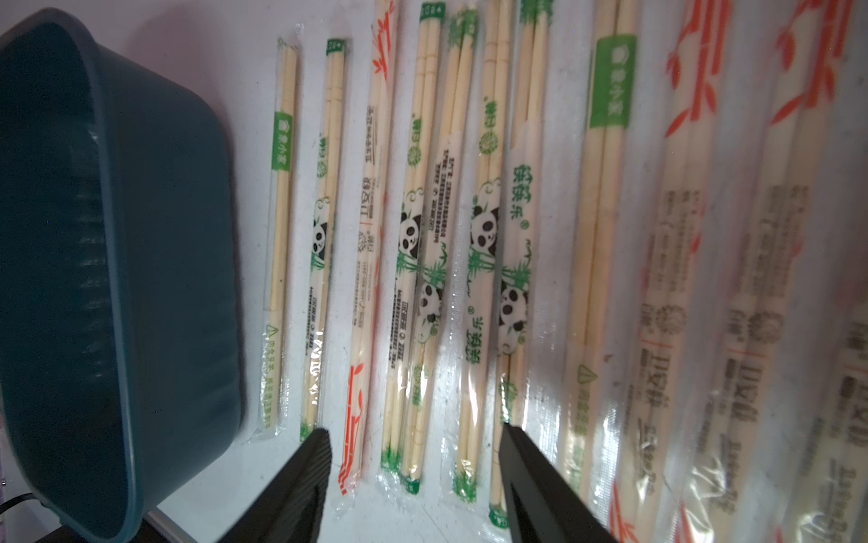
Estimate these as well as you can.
Distance of the teal storage box near (122,372) from the gripper fingertips? Reply in plain English.
Distance from the claw tips to the teal storage box near (122,372) is estimated at 5.4 inches.

